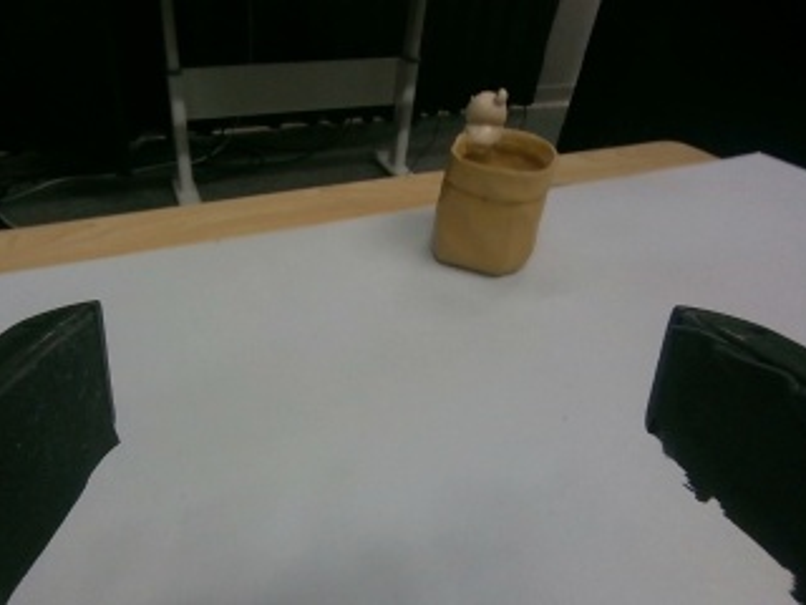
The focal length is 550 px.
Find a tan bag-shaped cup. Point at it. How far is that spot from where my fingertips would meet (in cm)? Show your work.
Where the fingertips would meet: pixel (374, 339), depth ~ 11.4 cm
Tan bag-shaped cup: pixel (494, 182), depth ~ 33.2 cm
Forward = object depth - fingertip depth = 33.2 - 11.4 = 21.8 cm
Right of the fingertips ~ 9.2 cm
Down from the fingertips ~ -8.1 cm
Distance = sqrt(forward**2 + right**2 + down**2) = sqrt(21.8**2 + 9.2**2 + (-8.1)**2) = 25.0 cm
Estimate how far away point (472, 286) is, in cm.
37.2
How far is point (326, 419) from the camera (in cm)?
27.5
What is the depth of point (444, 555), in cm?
22.1
